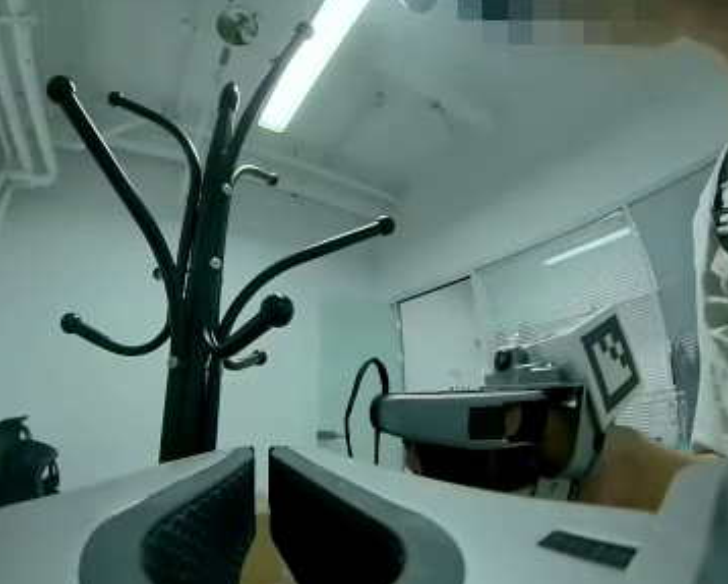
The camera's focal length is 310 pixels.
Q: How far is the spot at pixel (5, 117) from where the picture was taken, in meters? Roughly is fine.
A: approximately 0.9 m
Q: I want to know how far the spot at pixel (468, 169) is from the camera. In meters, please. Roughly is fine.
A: approximately 3.1 m
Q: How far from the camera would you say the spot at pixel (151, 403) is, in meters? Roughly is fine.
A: approximately 1.8 m
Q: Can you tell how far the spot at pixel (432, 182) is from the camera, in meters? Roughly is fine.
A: approximately 3.4 m
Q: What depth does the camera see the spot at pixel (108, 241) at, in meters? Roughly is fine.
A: approximately 1.9 m
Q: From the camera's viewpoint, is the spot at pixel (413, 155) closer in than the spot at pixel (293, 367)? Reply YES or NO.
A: NO
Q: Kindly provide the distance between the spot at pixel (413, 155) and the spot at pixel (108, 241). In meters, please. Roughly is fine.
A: approximately 3.1 m
